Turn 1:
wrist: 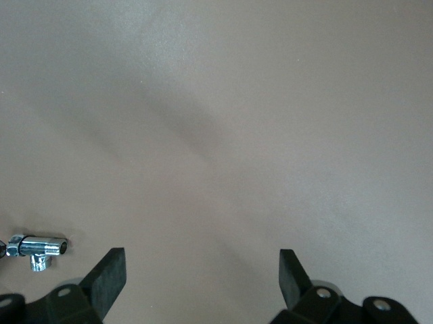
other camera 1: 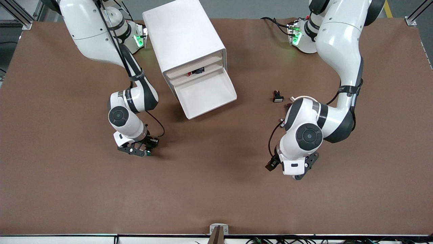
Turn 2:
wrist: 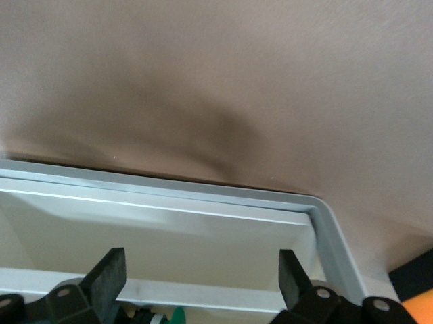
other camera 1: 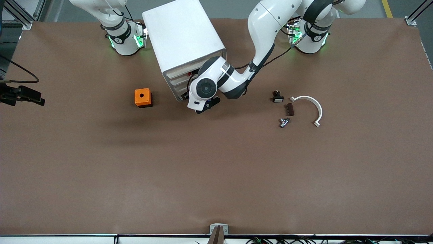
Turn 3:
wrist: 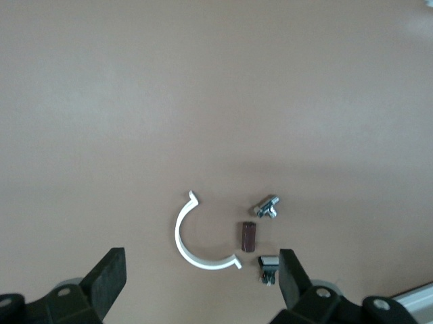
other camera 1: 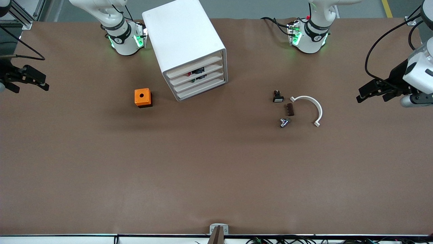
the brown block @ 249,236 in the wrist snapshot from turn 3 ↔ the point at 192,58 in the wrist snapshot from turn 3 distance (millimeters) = 392
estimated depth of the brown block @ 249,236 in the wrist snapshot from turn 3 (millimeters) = 569
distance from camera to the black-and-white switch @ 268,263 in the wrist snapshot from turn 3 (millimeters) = 578
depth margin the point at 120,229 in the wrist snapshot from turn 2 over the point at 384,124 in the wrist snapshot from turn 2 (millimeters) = 47
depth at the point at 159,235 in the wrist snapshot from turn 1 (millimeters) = 303
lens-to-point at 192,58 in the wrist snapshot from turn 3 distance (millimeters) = 529
